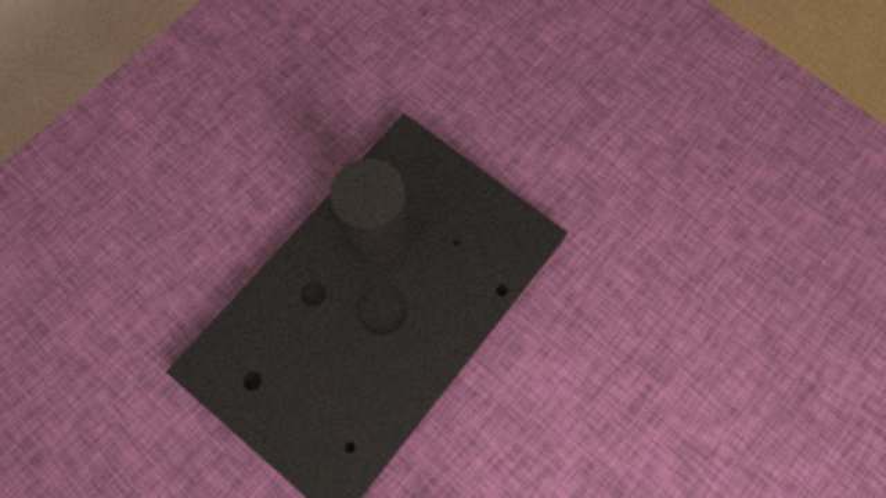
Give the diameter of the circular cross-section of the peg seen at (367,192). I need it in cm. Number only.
3.5

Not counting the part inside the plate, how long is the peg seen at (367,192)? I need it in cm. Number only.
5.6

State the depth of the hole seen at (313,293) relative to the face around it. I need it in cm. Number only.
0.5

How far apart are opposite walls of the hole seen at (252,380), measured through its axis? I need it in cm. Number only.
1.0

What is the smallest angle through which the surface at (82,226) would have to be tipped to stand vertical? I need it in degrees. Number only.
90

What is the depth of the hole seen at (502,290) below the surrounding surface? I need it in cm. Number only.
0.9

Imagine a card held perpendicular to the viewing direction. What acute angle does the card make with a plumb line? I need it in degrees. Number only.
72

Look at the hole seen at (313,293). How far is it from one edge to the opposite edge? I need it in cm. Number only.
1.4

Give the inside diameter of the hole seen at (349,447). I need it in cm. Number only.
0.6

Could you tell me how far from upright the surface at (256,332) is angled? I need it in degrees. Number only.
90

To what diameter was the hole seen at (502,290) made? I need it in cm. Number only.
0.7

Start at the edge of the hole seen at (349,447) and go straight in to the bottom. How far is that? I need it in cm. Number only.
0.9

